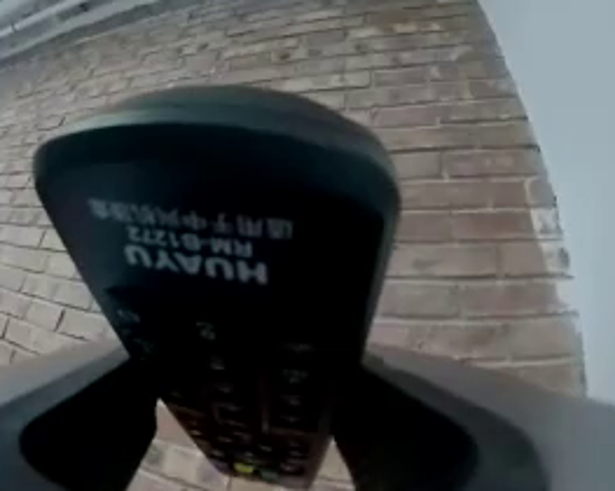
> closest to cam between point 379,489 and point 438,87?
point 379,489
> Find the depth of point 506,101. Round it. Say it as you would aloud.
sixty-three centimetres
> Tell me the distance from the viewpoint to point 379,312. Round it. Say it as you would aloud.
fifty-five centimetres
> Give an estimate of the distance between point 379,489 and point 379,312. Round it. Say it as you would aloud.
forty-seven centimetres
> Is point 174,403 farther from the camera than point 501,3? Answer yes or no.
no
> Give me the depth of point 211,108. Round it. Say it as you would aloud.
four centimetres
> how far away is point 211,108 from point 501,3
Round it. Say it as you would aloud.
ninety centimetres
